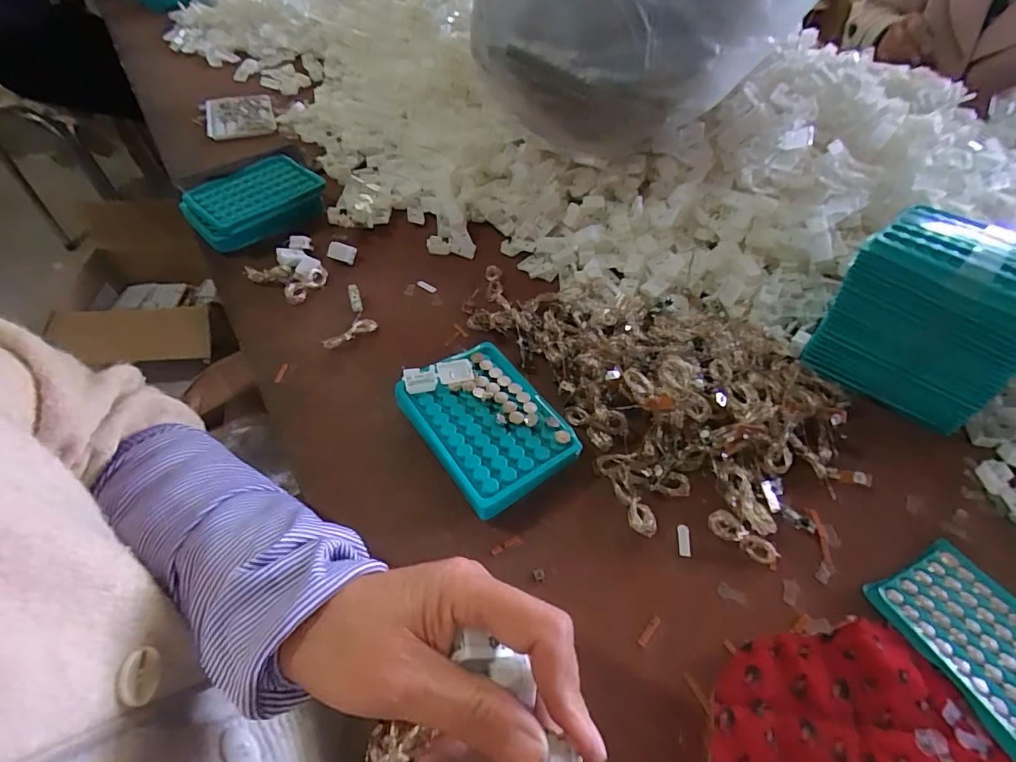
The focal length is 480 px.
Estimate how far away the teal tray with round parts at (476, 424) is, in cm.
39.1
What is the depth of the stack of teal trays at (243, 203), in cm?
56.3
